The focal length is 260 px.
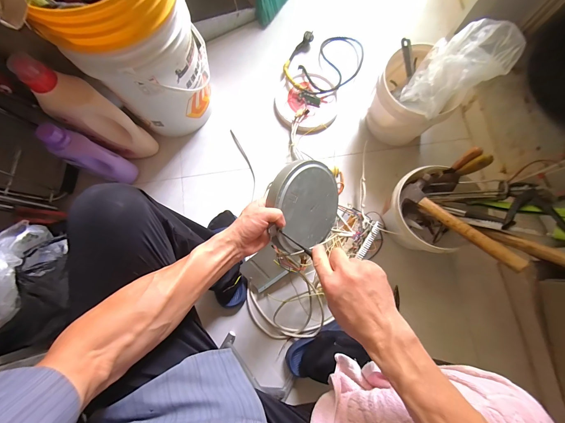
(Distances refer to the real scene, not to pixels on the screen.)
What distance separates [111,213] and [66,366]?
0.180 metres

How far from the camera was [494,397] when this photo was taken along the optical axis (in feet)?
1.009

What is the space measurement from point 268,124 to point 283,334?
0.672 meters

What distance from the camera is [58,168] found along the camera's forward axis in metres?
0.806

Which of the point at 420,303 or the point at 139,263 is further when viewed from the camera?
the point at 420,303

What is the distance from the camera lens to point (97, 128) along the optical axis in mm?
693

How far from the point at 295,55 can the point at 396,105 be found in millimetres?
467

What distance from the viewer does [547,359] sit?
2.203 ft

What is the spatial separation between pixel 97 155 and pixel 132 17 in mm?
386

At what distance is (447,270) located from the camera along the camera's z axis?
30.15 inches

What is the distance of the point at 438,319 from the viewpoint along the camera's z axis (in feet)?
2.479

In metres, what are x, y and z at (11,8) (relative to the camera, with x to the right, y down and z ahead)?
(-0.457, -0.343, 0.438)

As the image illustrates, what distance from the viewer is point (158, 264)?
0.388m

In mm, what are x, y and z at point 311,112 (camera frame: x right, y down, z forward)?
(98, -337, 885)

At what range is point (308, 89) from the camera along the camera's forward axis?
2.908ft

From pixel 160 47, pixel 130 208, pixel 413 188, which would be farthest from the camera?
pixel 413 188

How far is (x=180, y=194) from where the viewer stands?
84.7 cm

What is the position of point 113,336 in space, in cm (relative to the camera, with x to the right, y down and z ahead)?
(-19.9, 14.8, 30.7)

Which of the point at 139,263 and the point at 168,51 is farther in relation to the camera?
the point at 168,51

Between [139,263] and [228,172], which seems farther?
[228,172]

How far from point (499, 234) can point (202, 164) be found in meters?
0.834

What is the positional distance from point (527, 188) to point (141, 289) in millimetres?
823

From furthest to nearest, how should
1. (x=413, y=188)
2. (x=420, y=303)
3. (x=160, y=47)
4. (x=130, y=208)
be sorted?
1. (x=420, y=303)
2. (x=413, y=188)
3. (x=160, y=47)
4. (x=130, y=208)
